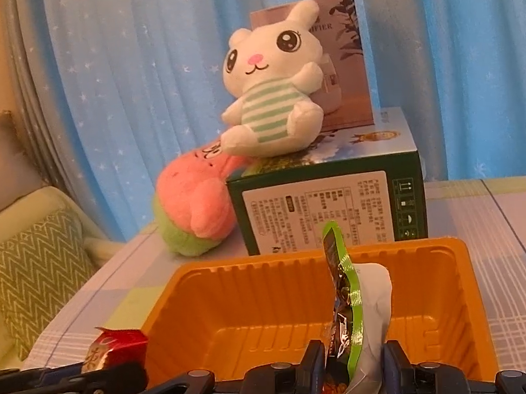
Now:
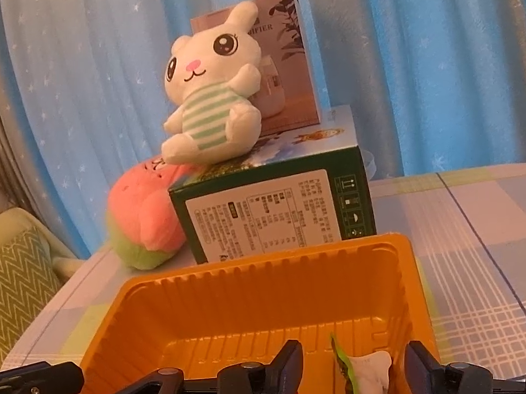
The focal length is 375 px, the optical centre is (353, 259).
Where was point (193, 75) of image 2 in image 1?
[255, 68]
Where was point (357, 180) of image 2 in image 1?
[414, 183]
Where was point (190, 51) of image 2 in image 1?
[252, 44]
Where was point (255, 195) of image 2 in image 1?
[313, 191]
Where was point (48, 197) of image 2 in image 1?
[83, 178]
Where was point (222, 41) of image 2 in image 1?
[286, 37]
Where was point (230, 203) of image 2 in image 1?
[288, 196]
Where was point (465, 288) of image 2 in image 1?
[509, 293]
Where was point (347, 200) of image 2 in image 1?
[403, 202]
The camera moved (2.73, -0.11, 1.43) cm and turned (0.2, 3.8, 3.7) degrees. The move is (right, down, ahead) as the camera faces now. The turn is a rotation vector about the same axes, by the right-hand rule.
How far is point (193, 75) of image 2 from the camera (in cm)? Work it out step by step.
Same point in image 1: (255, 68)
Lens distortion: too large to triangulate
Estimated depth ≈ 33.4 cm
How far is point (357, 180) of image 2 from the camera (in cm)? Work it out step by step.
Same point in image 1: (414, 183)
Lens distortion: small
Without the rotation = (414, 183) rotated by (-0.2, -3.8, -3.7) degrees = (384, 182)
Disparity in x = 384 - 357 = 27 px
Pixels from centre = 384 - 353 = 31 px
Depth = (focal length × move right - pixels from centre × move ahead) / disparity = (375 × 2.73 - 31 × 1.43) / 27 = (1023.75 - 44.33) / 27 = 979.42 / 27 = 36.3 cm
